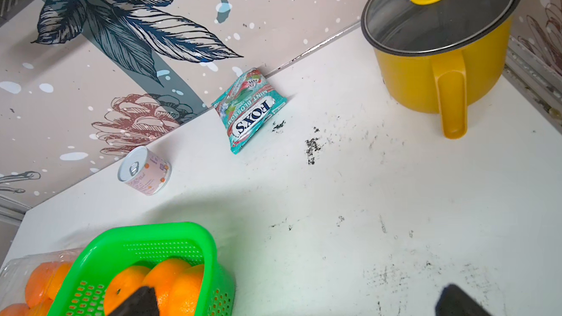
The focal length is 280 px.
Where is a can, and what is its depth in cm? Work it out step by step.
Pixel: (145, 169)
Edge pixels: (124, 158), (164, 185)
Apparent size = sqrt((164 - 124)**2 + (185 - 158)**2) = 48 px
Actual size ~ 9.5 cm
Distance from the camera = focal length * actual size / apparent size = 280 * 9.5 / 48 = 55.4 cm
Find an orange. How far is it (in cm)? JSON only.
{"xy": [185, 291], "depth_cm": 33.6}
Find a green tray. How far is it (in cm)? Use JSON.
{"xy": [143, 245], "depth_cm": 41.2}
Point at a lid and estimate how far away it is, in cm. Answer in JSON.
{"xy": [472, 1], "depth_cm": 30.5}
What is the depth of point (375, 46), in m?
0.346
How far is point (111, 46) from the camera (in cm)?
56.2
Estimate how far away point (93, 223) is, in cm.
61.8
